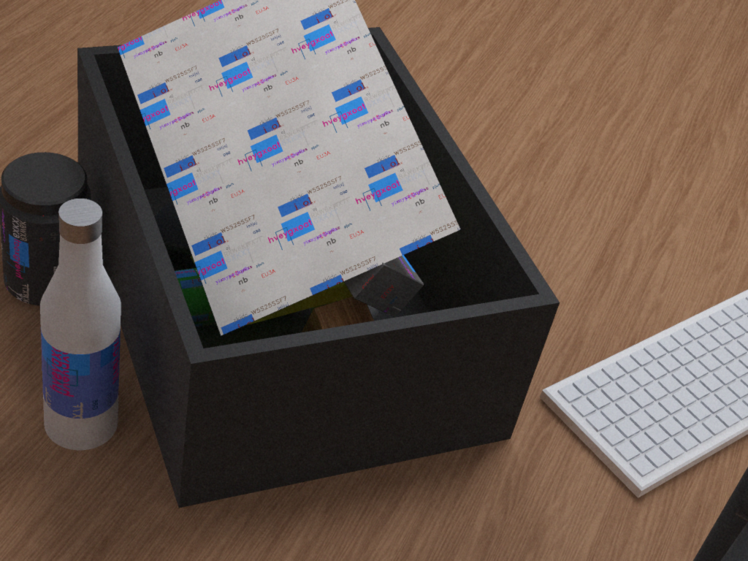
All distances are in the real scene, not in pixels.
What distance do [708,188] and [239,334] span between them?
60.4cm

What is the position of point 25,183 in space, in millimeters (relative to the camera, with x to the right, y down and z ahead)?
(-297, -82, 1058)

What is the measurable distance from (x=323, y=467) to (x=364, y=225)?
202mm

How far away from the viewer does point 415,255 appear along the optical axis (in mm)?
1210

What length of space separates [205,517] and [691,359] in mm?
493

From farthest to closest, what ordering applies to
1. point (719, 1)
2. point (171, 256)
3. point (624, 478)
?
point (719, 1), point (171, 256), point (624, 478)

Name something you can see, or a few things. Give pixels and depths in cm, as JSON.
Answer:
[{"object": "bottle", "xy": [80, 335], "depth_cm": 92.8}, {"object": "jar", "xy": [35, 219], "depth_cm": 105.4}]

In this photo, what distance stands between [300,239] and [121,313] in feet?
0.67

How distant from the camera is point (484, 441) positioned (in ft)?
3.57

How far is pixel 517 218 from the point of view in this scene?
1.33m

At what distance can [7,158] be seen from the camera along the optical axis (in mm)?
1271

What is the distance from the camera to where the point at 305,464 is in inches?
39.97

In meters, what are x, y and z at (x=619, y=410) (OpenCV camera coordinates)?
(0.222, 0.118, 1.124)

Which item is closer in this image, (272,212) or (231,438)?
(231,438)

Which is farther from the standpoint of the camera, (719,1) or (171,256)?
(719,1)

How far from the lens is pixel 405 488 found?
104.3 cm

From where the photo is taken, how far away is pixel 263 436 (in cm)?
96.8

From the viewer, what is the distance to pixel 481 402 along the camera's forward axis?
104.5 cm
